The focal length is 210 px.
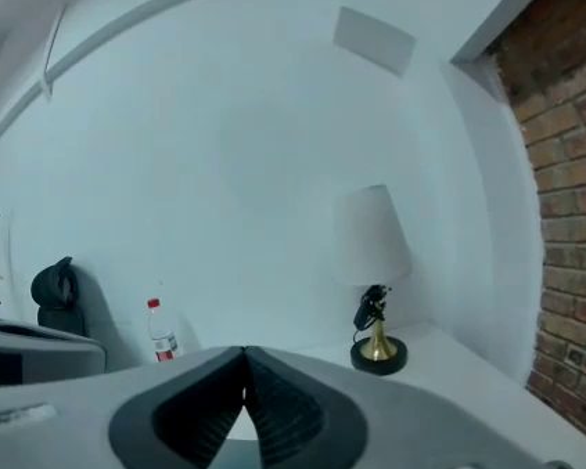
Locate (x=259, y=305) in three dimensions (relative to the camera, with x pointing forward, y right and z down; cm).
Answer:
(55.7, -8.8, 19.7)

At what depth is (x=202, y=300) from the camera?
0.550 meters

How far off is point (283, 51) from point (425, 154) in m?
0.540

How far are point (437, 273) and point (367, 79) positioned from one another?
2.003 feet

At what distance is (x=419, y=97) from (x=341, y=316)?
69.6 centimetres

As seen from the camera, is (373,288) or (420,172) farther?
(420,172)

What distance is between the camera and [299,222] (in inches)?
22.12

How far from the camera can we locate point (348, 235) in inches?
16.38

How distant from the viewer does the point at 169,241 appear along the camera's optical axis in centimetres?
54.4

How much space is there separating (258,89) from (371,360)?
0.783m

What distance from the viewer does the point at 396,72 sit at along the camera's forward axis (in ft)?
1.865

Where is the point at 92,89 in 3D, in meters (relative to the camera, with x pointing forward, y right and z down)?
(0.524, -0.811, -0.650)

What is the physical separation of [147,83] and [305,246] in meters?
0.792

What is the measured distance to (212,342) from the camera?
549 mm

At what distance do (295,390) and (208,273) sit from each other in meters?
0.541

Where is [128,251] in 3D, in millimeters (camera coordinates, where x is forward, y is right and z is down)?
(536, -524, 53)

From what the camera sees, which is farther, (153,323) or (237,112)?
(237,112)

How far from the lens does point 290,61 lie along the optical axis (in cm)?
56.4

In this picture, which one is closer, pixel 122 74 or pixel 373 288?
pixel 373 288

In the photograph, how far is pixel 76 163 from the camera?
522 mm

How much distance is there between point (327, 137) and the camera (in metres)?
0.567
